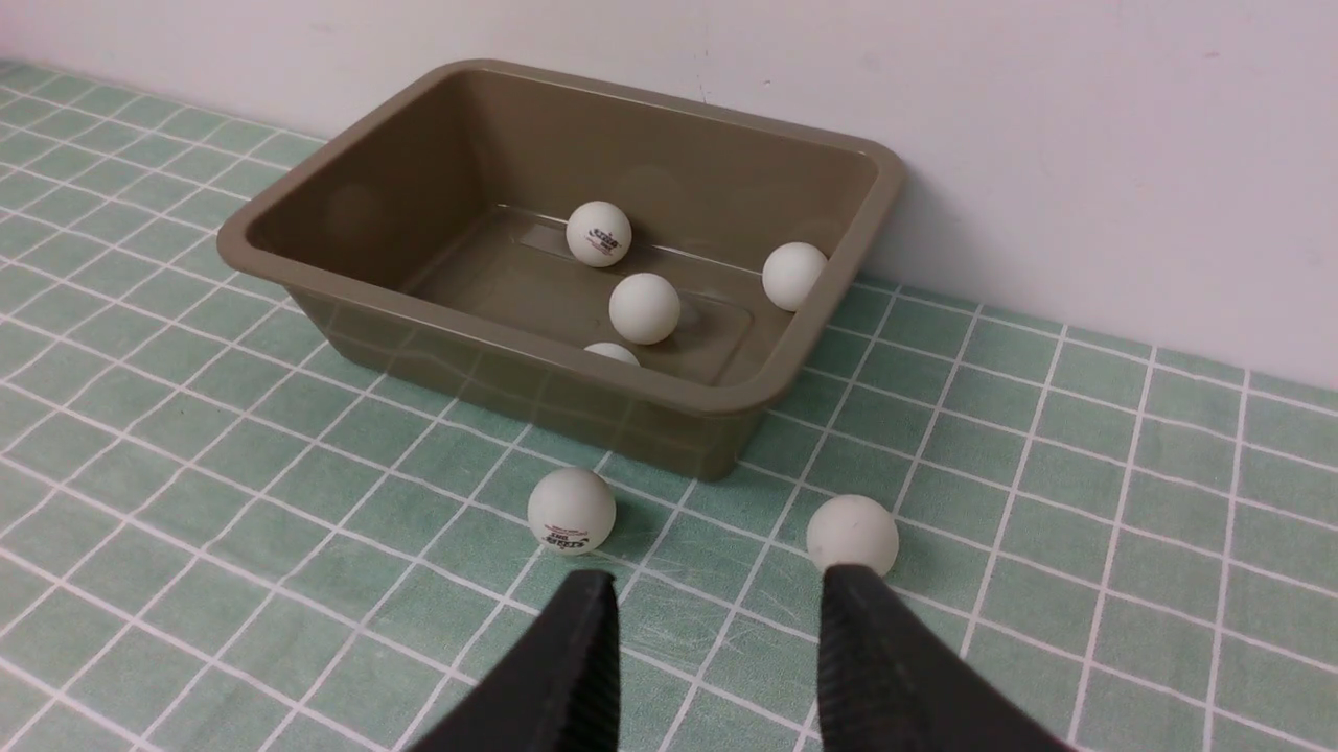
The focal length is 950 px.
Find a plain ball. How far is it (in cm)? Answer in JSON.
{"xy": [852, 525], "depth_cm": 40.9}
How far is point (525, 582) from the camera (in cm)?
43.5
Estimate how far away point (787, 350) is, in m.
0.409
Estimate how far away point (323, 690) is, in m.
0.400
